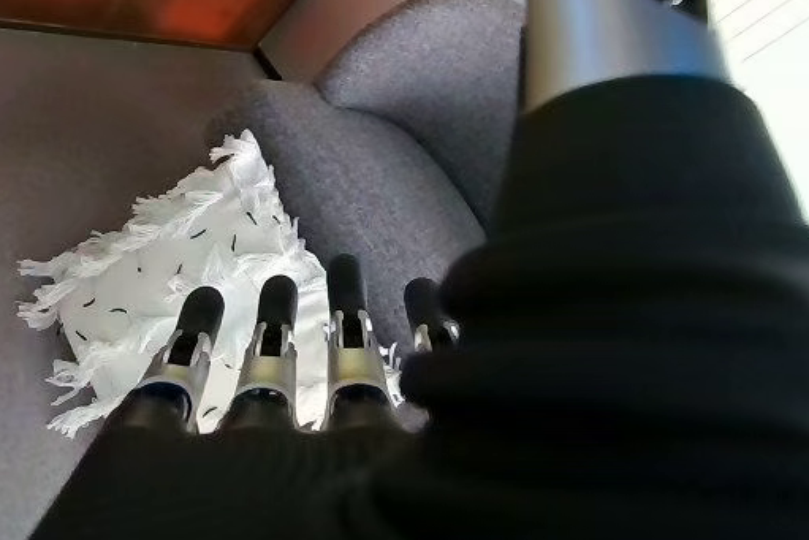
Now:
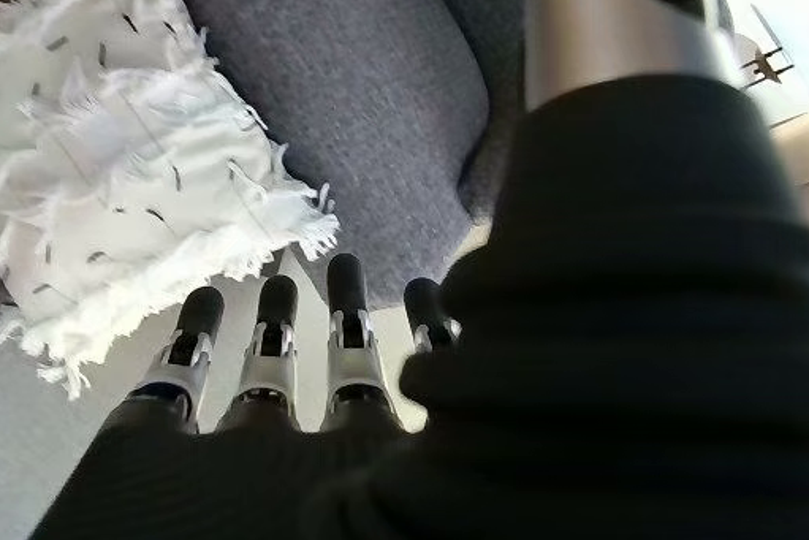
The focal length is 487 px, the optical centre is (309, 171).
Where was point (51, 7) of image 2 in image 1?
[196, 207]
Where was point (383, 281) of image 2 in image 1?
hidden
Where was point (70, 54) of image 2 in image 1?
[210, 243]
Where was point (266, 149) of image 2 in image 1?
hidden
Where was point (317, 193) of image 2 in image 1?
[387, 350]
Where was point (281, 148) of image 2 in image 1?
hidden
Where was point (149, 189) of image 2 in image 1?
hidden
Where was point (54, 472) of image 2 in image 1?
out of view
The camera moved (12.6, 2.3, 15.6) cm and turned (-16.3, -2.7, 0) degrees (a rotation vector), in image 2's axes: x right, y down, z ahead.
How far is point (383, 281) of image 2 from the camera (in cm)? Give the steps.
Match in image 1: hidden, so can't triangulate
Depth ~ 53.4 cm
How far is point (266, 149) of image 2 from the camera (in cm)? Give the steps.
Match in image 1: hidden, so can't triangulate
Depth ~ 51.1 cm
